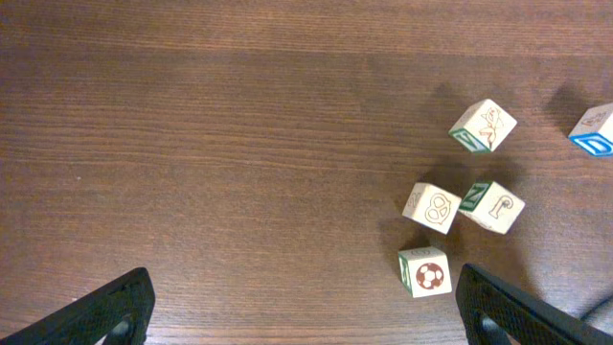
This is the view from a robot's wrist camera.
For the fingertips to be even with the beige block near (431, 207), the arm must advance 5.3 in.
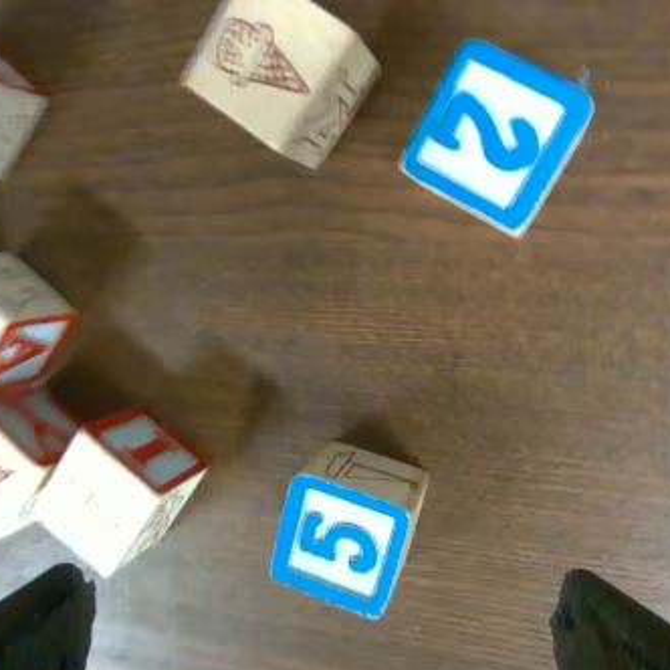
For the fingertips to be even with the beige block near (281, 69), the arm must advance 3.6 in.
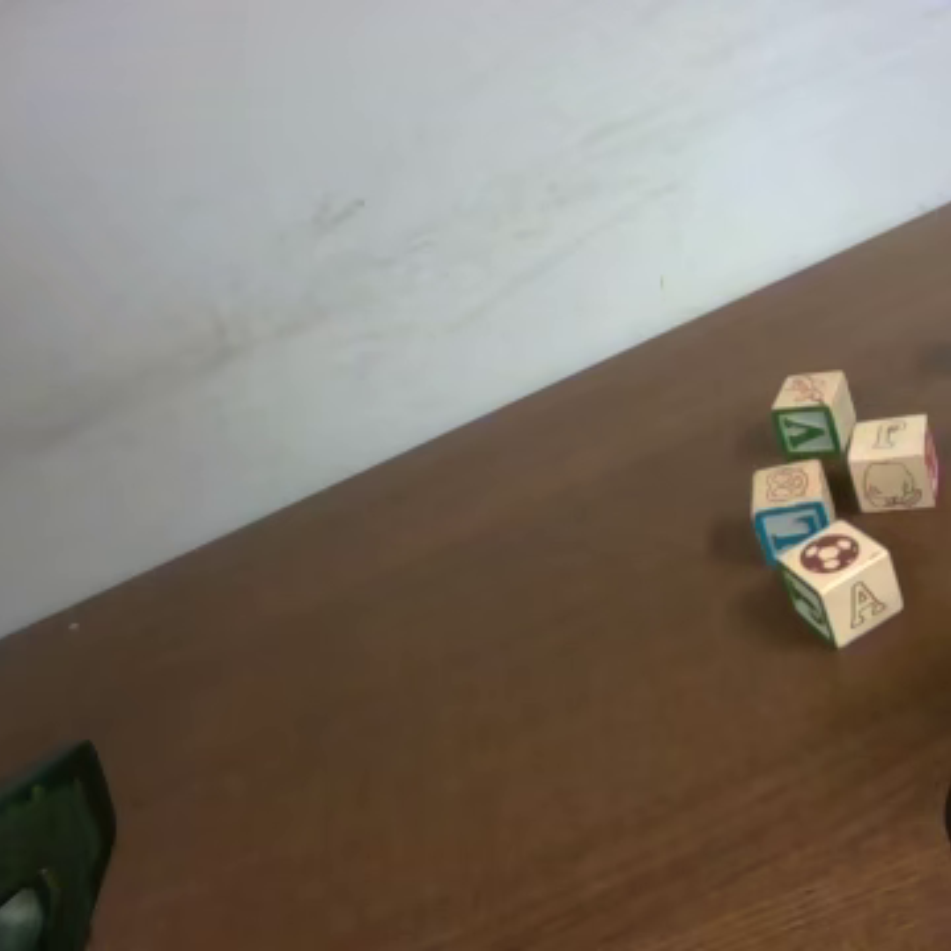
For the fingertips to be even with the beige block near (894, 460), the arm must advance 9.8 in.
